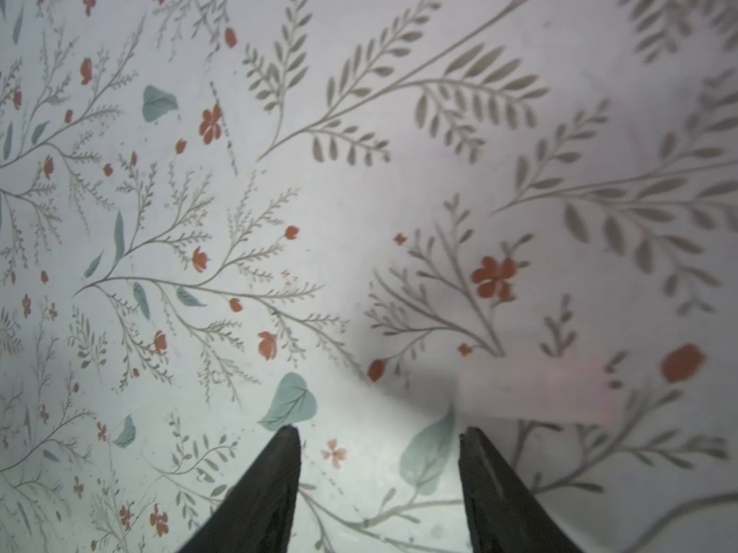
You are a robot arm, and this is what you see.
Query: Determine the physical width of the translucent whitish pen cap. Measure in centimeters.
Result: 1.9 cm.
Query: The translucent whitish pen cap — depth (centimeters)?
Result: 9.1 cm.
